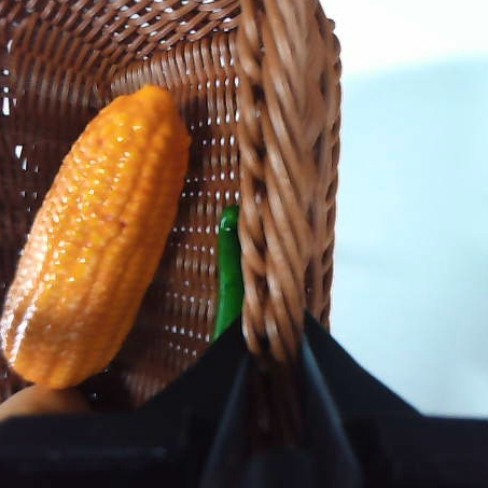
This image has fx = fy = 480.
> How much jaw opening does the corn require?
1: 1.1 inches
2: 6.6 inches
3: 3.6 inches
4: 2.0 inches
4
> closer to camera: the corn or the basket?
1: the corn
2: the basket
2
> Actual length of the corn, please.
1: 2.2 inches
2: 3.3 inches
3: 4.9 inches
3
